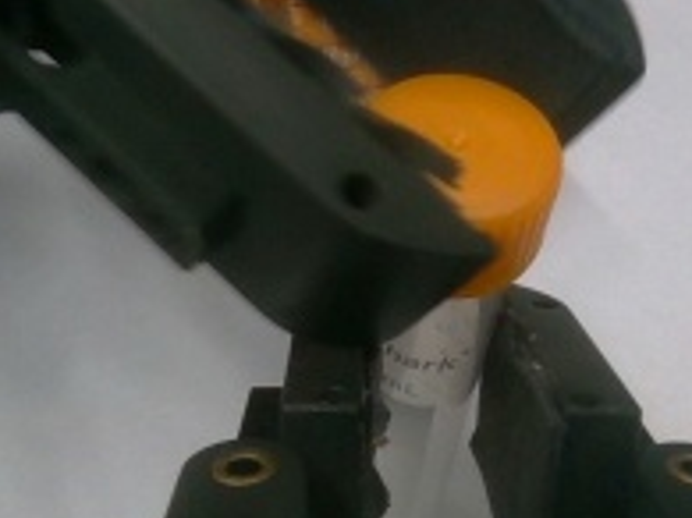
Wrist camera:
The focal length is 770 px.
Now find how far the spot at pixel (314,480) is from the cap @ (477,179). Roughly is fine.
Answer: Approximately 3 cm
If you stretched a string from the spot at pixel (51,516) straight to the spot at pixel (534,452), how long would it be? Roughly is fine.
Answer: Approximately 17 cm
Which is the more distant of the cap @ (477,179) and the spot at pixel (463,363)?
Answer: The spot at pixel (463,363)
